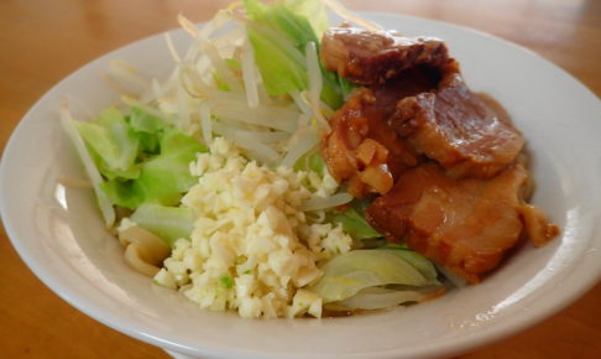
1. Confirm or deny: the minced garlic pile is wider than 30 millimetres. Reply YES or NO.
YES
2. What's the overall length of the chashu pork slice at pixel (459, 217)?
68 millimetres
